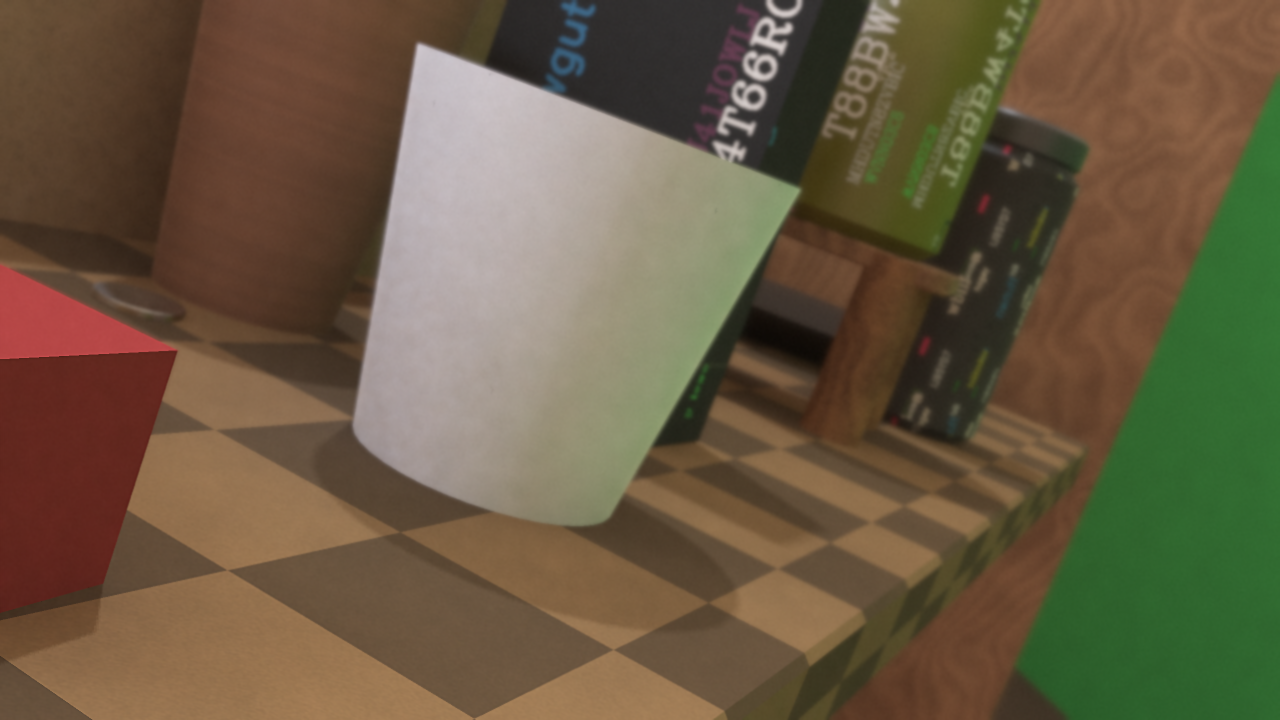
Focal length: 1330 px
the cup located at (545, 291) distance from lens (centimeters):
25.3
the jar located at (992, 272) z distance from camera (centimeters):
57.8
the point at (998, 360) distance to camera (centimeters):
59.4
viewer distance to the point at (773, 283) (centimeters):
88.8
